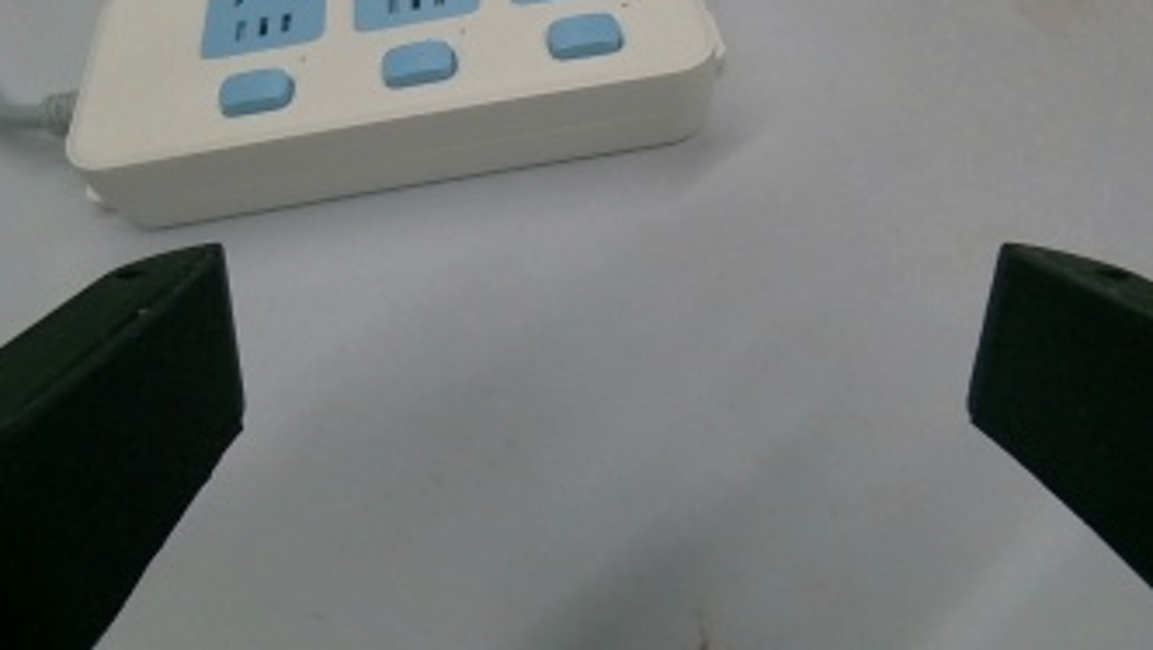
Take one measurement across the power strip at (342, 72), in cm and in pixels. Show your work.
Actual span: about 16.4 cm
Opposite edges: (76, 117), (706, 11)
Span in the image = sqrt((706 - 76)^2 + (117 - 11)^2) = 639 px
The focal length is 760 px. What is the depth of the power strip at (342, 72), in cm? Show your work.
Distance = focal length * actual span / span in the image = 760 * 16.4 / 639 = 19.5 cm
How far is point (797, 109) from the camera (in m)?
0.207
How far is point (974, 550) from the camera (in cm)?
14.7
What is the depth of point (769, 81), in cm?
21.4
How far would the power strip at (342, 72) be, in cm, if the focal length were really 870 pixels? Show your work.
Distance = focal length * actual span / span in the image = 870 * 16.4 / 639 = 22.3 cm
